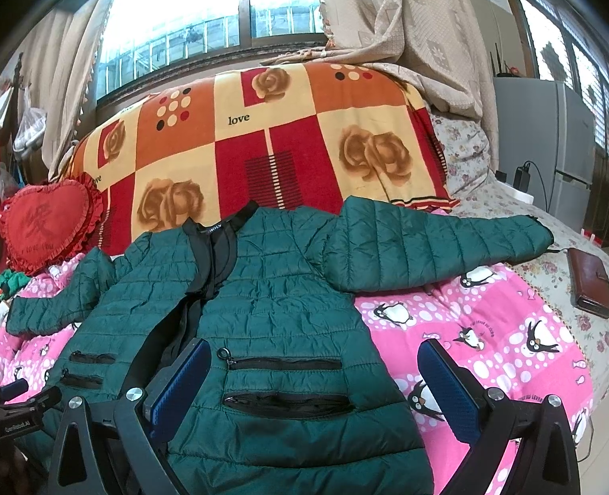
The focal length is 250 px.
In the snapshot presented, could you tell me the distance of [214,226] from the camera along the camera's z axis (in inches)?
20.33

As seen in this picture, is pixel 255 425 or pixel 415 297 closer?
pixel 255 425

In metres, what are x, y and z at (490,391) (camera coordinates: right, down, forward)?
(0.064, 0.047, 0.055)

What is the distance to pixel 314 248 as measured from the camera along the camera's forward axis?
406 mm

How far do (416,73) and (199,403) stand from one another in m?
0.843

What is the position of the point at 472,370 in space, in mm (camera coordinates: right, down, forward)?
(192, 135, 206)

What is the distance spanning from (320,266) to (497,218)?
359 mm

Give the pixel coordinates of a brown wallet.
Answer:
(590, 283)

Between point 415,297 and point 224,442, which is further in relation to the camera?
point 415,297

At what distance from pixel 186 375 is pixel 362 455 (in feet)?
0.484

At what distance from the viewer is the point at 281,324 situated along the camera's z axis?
0.276m

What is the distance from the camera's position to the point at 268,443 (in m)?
0.145

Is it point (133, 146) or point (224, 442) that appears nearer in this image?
point (224, 442)

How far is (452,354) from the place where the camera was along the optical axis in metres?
0.232

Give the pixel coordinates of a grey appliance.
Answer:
(544,123)

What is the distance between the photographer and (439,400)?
75mm

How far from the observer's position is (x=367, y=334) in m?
0.253

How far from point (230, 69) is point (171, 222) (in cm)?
68.4

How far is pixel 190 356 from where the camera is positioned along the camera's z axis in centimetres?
8.6
